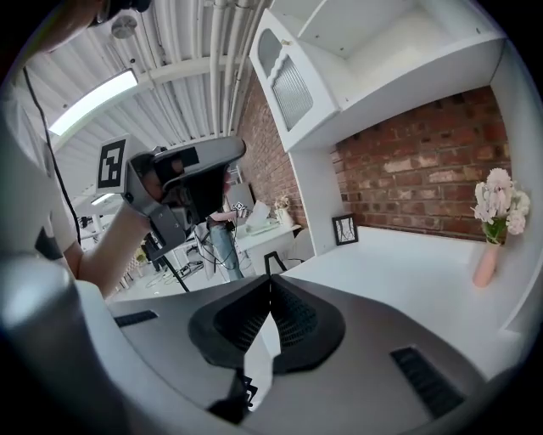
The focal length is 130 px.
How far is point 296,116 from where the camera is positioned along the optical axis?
394 mm

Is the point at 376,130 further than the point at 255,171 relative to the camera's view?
No

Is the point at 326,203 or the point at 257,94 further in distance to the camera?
the point at 257,94

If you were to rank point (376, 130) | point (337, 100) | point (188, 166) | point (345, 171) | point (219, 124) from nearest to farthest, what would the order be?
point (188, 166), point (337, 100), point (376, 130), point (345, 171), point (219, 124)

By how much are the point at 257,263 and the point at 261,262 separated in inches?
1.54

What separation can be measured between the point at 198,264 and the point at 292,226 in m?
2.845

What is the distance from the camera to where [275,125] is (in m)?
1.061

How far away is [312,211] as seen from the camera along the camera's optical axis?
56.7cm

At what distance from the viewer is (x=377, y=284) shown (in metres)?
0.312

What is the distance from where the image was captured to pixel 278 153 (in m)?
1.198

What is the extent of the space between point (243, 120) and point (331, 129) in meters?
2.022

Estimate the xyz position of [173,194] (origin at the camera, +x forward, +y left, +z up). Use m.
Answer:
(0.133, 0.121, 0.023)

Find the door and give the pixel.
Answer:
[292, 86]

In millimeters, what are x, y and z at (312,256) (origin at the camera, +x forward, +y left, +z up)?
(923, -302, -317)

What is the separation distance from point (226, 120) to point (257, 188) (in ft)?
4.277

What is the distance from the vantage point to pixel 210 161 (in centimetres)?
12.6

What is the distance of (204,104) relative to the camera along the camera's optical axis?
5.396 feet

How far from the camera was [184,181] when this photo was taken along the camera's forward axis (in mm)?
131
